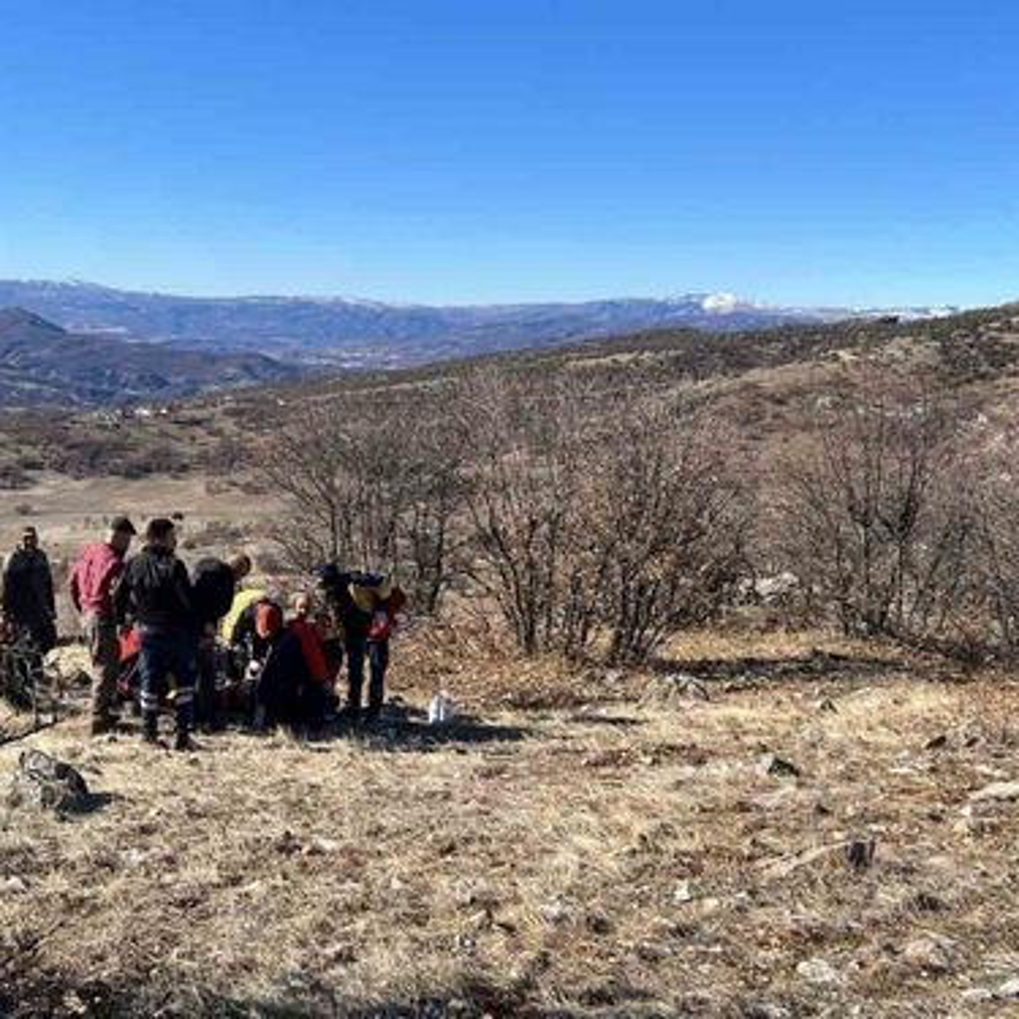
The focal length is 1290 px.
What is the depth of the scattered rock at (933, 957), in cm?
555.9
